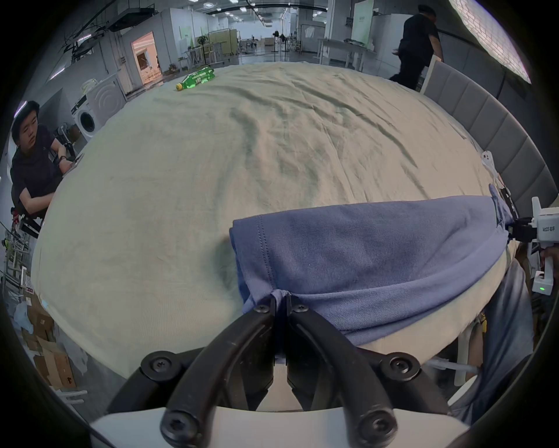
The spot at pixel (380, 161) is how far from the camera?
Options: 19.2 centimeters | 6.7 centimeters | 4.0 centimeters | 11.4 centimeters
19.2 centimeters
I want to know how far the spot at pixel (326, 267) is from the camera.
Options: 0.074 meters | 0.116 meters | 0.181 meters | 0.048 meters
0.116 meters
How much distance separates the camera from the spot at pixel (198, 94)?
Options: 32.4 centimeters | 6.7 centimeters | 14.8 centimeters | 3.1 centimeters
32.4 centimeters
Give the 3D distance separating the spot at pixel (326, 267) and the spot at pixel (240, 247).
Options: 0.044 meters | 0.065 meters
0.065 meters
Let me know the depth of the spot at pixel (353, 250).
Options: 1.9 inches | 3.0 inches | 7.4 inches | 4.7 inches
4.7 inches
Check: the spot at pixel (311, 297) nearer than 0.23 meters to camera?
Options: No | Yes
Yes
